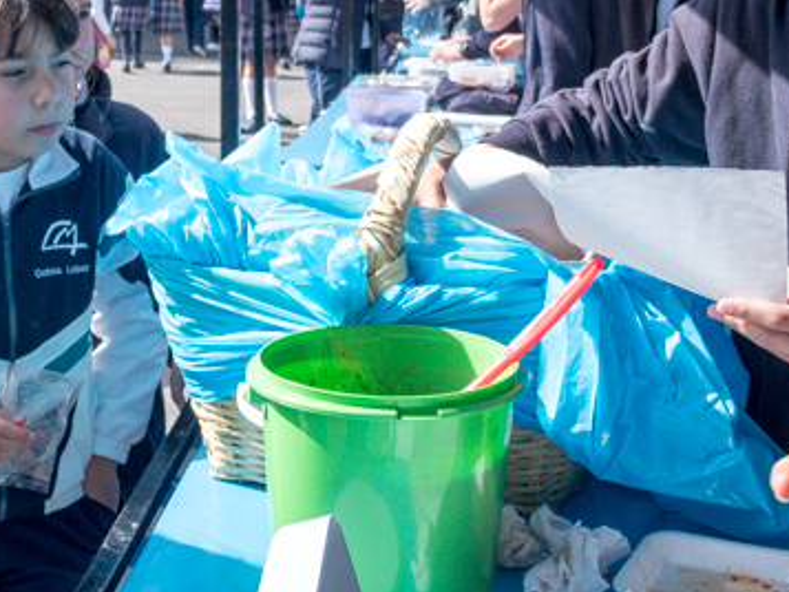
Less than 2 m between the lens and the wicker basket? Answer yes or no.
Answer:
Yes
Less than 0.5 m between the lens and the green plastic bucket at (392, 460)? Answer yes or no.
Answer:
No
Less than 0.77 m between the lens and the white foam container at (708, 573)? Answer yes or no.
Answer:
No
